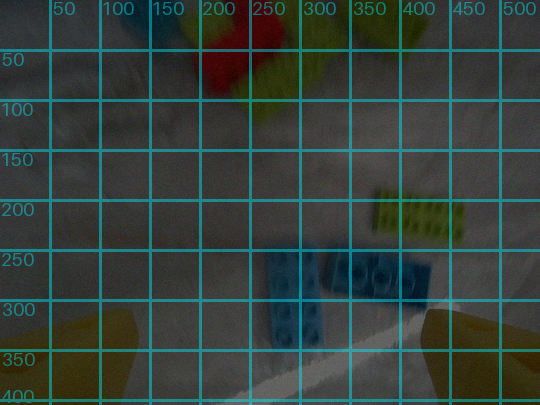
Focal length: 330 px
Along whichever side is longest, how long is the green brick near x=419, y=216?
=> 6.7 centimeters
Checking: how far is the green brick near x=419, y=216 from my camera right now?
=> 23.1 centimeters
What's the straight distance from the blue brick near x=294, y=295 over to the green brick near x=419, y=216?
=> 10.5 centimeters
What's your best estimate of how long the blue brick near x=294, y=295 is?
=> 6.4 centimeters
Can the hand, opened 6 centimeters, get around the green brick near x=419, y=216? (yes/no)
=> yes
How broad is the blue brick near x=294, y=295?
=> 3.2 centimeters
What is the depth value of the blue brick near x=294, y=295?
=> 20.4 centimeters
